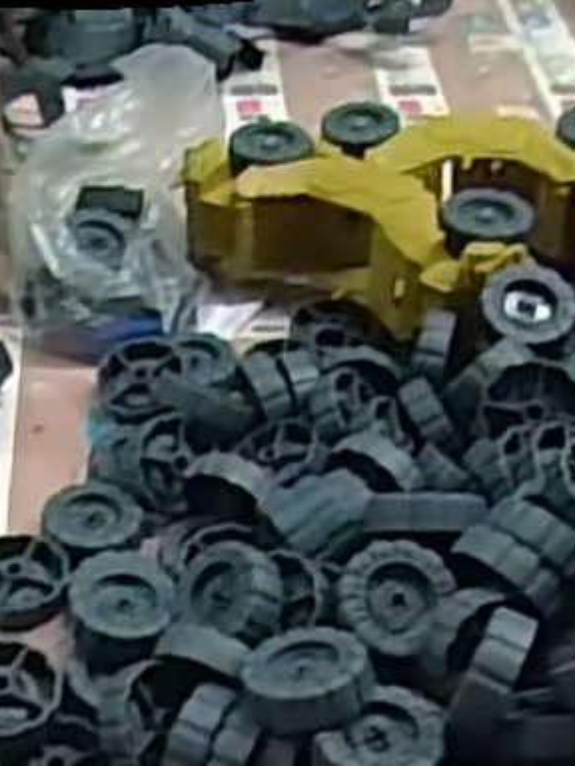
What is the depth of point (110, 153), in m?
0.67
